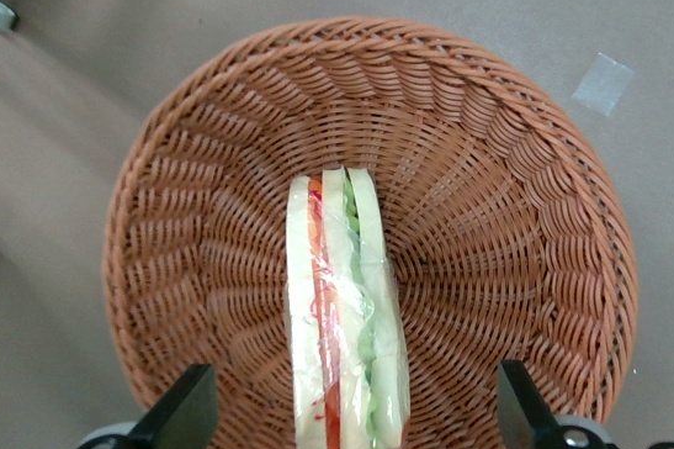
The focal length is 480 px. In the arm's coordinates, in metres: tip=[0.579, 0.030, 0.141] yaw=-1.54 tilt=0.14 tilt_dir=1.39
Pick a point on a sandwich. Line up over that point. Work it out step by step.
Sandwich: at (343, 329)
Where the gripper would land: (384, 279)
Gap right in the image ~ -0.017 m
Gap up in the image ~ -0.017 m
Image right, in the arm's axes = (cos(yaw), sin(yaw)) = (cos(-1.54), sin(-1.54)) = (0.031, -1.000)
Image up, in the arm's axes = (-sin(yaw), cos(yaw)) = (1.000, 0.031)
Move = gap right * image right + gap up * image up = -0.017 * (0.031, -1.000) + (-0.017) * (1.000, 0.031) = (-0.018, 0.016) m
Goal = tip + move = (0.579, 0.030) + (-0.018, 0.016) = (0.561, 0.046) m
Length of the move = sqrt((-0.018)**2 + 0.016**2) = 0.024 m
Lined up before the move (within 0.02 m)? 0.024 >= 0.02, so no
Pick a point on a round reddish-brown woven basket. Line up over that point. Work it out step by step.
Round reddish-brown woven basket: at (509, 200)
Where the gripper would land: (384, 279)
Gap right in the image ~ 0.066 m
Gap up in the image ~ 0.031 m
Image right, in the arm's axes = (cos(yaw), sin(yaw)) = (cos(-1.54), sin(-1.54)) = (0.031, -1.000)
Image up, in the arm's axes = (-sin(yaw), cos(yaw)) = (1.000, 0.031)
Move = gap right * image right + gap up * image up = 0.066 * (0.031, -1.000) + 0.031 * (1.000, 0.031) = (0.033, -0.065) m
Goal = tip + move = (0.579, 0.030) + (0.033, -0.065) = (0.612, -0.035) m
Length of the move = sqrt(0.033**2 + (-0.065)**2) = 0.073 m
Lined up before the move (within 0.02 m)? 0.073 >= 0.02, so no
